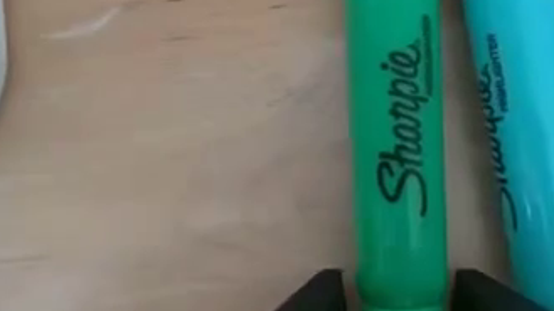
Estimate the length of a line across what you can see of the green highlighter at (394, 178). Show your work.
Physical size ≈ 1.6 cm
Opposite edges: (355, 180), (444, 177)
Apparent size = √((444 − 355)² + (180 − 177)²) = 89 px
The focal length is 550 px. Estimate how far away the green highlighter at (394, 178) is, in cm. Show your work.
Distance from the camera = focal length × physical size ÷ apparent size = 550 × 1.6 ÷ 89 = 9.9 cm
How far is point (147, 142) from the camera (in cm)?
10.8
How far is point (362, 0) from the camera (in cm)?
9.6
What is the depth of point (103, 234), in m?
0.11
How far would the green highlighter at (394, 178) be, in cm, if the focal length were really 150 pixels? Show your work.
Distance from the camera = focal length × physical size ÷ apparent size = 150 × 1.6 ÷ 89 = 2.7 cm
